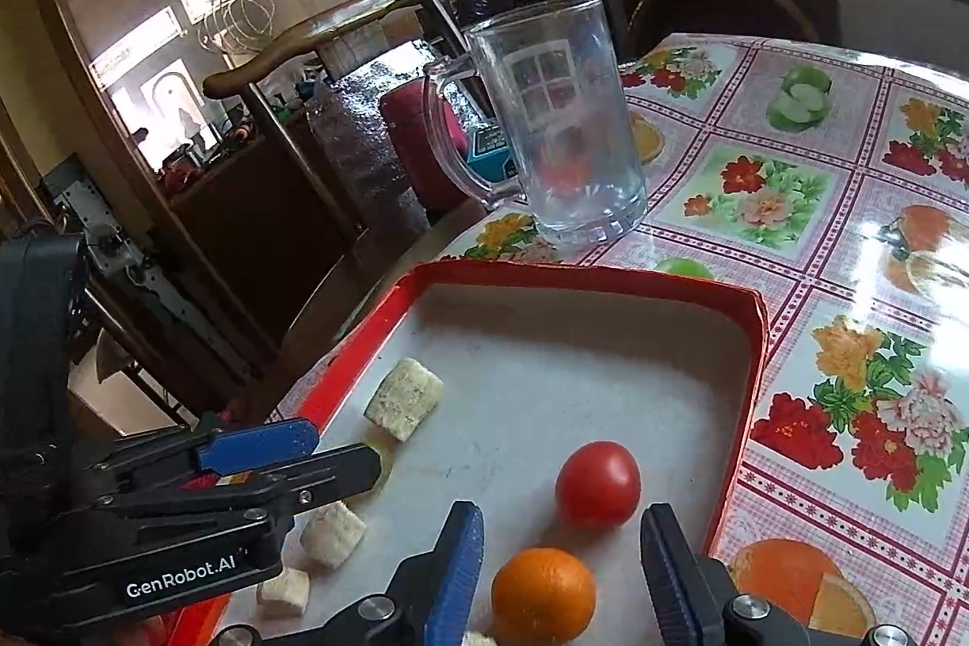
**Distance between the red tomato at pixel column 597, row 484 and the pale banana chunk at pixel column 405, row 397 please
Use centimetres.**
Approx. 10.9 centimetres

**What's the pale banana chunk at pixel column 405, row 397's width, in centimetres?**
Approx. 2.9 centimetres

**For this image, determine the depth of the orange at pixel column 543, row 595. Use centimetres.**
Approx. 14.5 centimetres

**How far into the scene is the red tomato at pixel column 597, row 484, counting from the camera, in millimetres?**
Approx. 168 millimetres

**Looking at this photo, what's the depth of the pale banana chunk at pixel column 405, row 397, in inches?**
Approx. 8.9 inches

